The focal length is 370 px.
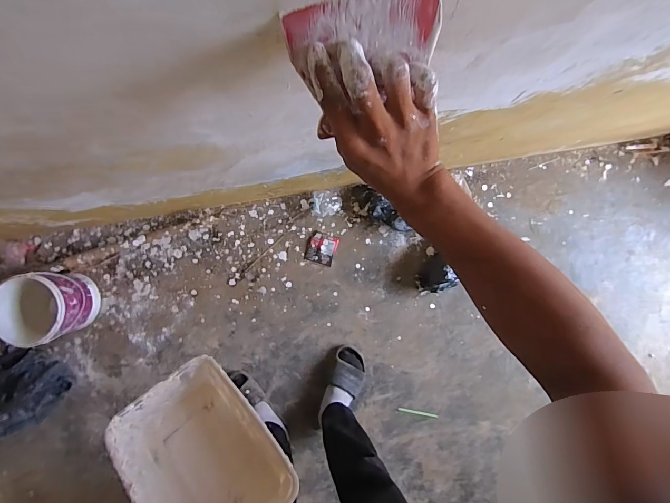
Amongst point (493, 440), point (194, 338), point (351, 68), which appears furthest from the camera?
point (493, 440)

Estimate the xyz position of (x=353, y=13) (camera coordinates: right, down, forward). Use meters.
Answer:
(0.015, -0.189, 0.290)

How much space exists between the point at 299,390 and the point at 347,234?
0.502 m

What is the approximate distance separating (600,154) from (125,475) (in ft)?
4.671

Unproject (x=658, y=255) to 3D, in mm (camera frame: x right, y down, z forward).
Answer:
(999, 12, 1166)

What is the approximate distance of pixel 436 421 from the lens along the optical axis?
1.152 m

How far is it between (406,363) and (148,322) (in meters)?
0.800

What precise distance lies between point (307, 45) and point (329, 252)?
2.782ft

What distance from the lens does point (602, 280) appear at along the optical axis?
1.157 meters

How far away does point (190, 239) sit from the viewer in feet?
3.636

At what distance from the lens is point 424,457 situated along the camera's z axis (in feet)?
3.787

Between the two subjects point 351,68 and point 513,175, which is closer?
point 351,68

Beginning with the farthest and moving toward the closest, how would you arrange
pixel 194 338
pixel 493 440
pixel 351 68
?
pixel 493 440 → pixel 194 338 → pixel 351 68

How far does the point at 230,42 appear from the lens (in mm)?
313

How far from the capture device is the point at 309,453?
110.8 cm

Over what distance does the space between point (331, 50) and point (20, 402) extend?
1.178 meters

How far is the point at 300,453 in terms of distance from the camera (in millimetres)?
1095

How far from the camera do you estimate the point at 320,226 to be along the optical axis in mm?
1135

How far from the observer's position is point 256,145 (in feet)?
1.968

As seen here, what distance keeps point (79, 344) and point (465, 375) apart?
1.207 meters

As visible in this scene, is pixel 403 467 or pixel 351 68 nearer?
pixel 351 68

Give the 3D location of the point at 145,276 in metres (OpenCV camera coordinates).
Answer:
(-0.577, 0.074, 1.093)

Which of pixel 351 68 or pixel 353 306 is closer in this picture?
pixel 351 68
